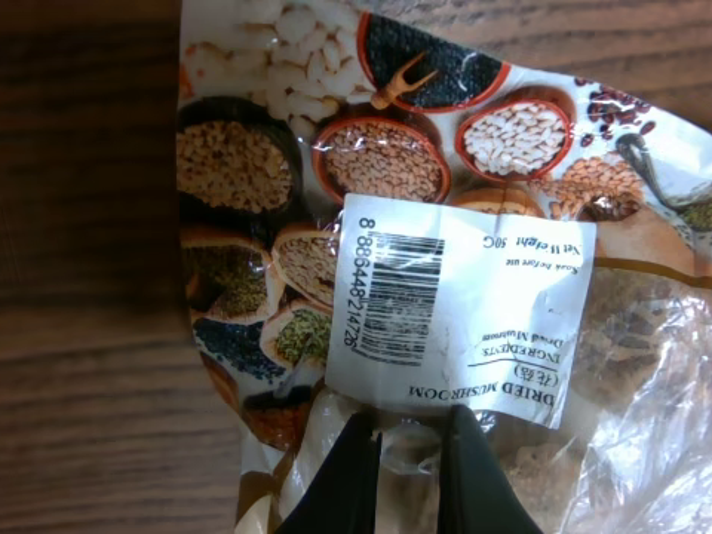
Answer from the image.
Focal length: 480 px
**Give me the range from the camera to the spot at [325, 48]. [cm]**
7.1 centimetres

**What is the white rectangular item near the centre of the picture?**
It is a printed product label attached to the package.

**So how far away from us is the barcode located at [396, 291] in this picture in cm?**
8.0 centimetres

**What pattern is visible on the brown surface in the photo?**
Dark and light wood grain

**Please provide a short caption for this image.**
A packet of dried mushrooms lies on a wooden surface with dark gripper fingers in front of it.

